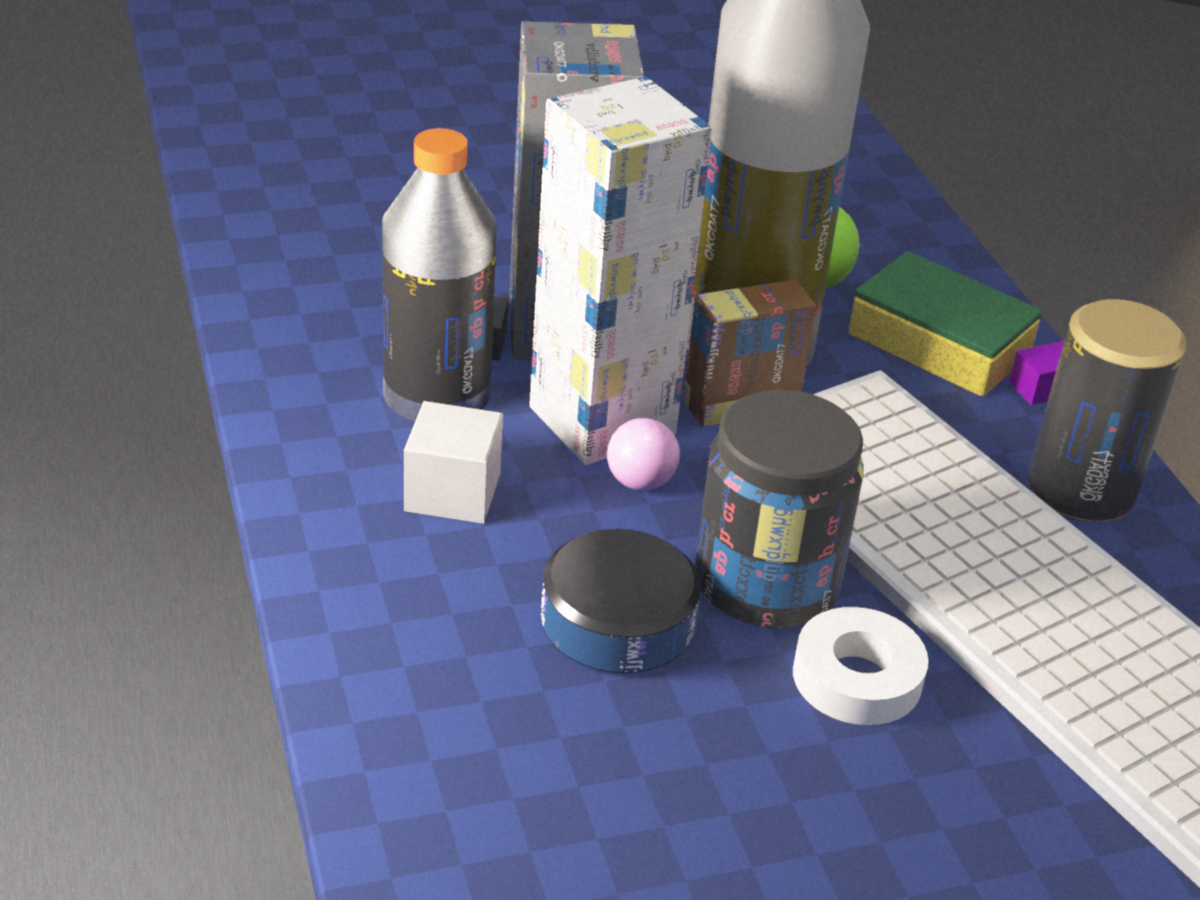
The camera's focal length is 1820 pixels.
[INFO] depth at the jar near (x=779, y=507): 94.3cm
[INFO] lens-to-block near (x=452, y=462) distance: 103.0cm
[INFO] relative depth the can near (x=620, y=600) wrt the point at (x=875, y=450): -14.7cm
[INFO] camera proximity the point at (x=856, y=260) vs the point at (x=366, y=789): the point at (x=366, y=789)
